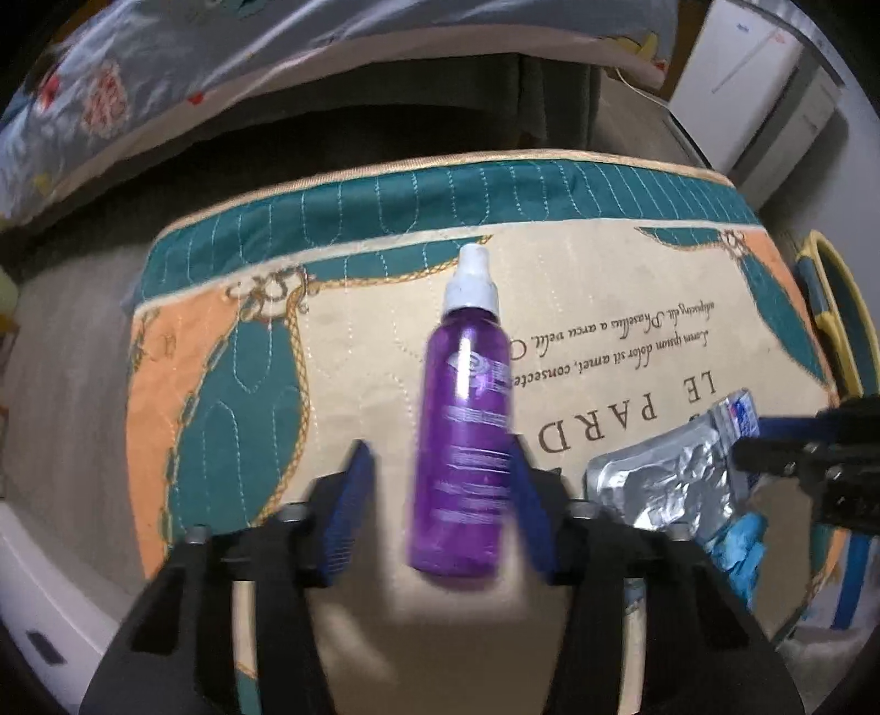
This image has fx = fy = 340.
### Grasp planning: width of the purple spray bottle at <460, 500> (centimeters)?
about 3.1 centimeters

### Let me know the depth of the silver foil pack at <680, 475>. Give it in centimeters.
about 11.7 centimeters

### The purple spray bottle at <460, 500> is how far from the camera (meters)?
about 0.102 meters

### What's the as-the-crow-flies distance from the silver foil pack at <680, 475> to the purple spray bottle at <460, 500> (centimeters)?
about 10.2 centimeters

